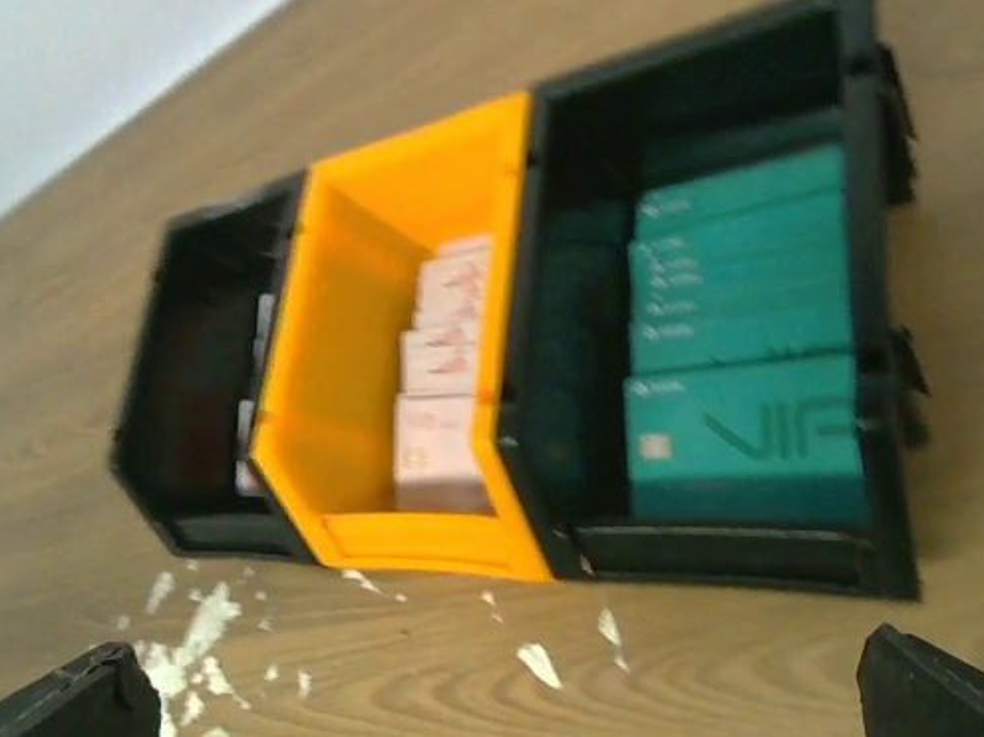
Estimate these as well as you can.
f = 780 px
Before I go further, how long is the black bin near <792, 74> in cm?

18.0 cm

